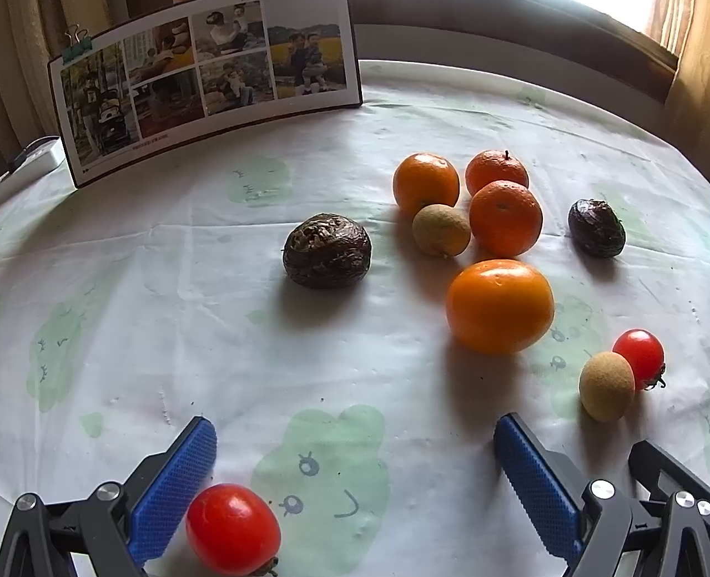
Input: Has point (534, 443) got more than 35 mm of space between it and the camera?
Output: yes
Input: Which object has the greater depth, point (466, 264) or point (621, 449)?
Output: point (466, 264)
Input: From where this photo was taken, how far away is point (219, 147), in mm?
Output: 254 mm
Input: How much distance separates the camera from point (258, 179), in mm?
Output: 215 mm
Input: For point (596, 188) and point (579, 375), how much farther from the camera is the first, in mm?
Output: 104 mm
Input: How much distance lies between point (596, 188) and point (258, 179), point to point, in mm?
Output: 265 mm
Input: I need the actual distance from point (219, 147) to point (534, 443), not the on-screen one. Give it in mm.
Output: 289 mm
